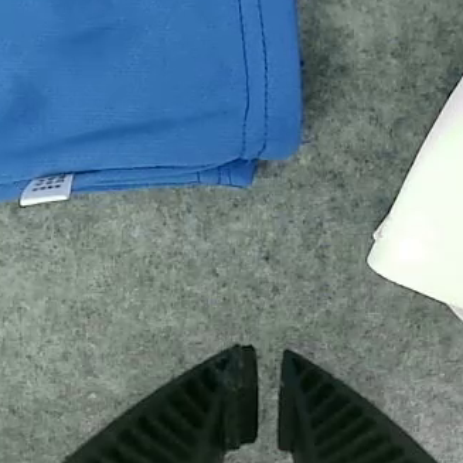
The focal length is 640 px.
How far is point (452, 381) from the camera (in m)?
0.255
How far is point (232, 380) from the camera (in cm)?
12.1
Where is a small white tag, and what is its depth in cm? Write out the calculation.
Position in the image: (46, 190)
Opposite edges: (23, 193), (72, 186)
Size in the image = √((72 - 23)² + (193 - 186)²) = 49 px
Physical size ≈ 1.7 cm
Depth = focal length × physical size / size in the image = 640 × 1.7 / 49 = 22.2 cm
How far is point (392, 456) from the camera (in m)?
0.100
